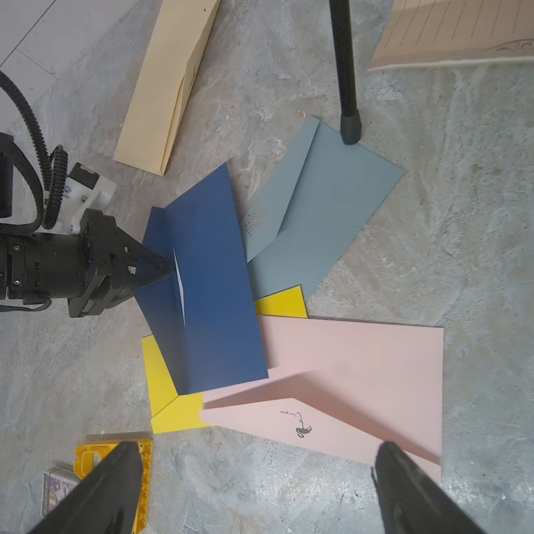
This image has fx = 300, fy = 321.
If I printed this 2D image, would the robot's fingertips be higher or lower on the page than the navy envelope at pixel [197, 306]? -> lower
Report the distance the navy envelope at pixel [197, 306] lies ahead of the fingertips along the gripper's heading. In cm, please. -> 24
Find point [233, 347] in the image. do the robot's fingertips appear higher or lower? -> lower
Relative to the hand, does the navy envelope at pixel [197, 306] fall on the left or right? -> left
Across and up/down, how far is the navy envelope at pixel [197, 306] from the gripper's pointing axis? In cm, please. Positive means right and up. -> (-7, -9)
